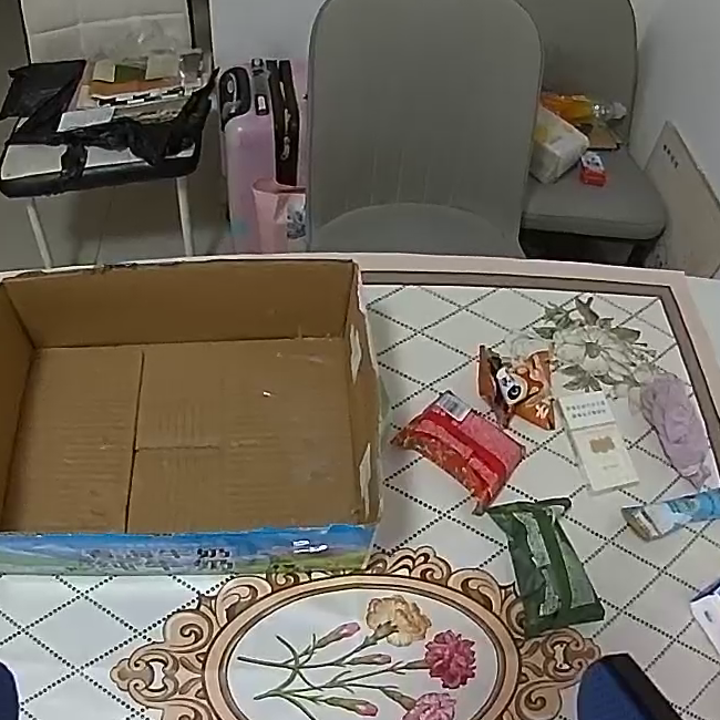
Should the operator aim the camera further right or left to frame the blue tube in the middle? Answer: right
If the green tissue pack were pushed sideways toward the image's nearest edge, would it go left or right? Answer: right
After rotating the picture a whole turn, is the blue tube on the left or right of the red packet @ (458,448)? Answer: right
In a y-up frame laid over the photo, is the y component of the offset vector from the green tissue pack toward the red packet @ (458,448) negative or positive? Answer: positive
